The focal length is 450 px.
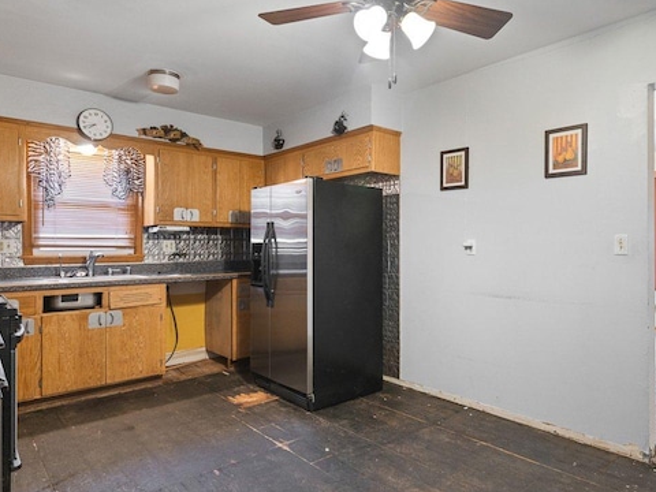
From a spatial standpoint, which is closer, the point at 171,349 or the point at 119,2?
the point at 119,2

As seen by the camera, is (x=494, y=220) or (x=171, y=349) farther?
(x=171, y=349)

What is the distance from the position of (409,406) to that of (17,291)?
298 cm

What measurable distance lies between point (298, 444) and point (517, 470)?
1267 millimetres

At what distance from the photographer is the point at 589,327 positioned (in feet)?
8.74

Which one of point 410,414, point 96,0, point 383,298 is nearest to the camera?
point 96,0

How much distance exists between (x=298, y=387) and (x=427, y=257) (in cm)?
146

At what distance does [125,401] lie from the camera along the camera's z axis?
3.57 m

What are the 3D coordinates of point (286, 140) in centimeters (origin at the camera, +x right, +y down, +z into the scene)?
(-42, -109, 468)

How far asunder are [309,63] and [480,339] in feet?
7.84

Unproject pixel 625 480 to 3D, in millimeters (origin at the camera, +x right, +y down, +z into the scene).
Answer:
(1548, 1221, 2212)

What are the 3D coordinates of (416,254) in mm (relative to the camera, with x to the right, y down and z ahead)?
(754, 78, 3746)

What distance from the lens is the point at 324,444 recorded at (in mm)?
2723

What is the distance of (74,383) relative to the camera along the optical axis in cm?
355

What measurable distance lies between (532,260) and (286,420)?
2031 millimetres

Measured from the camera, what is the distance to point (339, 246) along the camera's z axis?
3503mm

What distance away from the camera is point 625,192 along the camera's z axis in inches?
99.7

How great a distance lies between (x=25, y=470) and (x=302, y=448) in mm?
1495

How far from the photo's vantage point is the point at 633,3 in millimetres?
2358

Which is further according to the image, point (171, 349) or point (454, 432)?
point (171, 349)

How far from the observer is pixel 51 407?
346cm

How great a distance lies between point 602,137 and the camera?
264 cm

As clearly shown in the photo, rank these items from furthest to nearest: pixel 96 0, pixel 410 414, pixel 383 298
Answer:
pixel 383 298
pixel 410 414
pixel 96 0
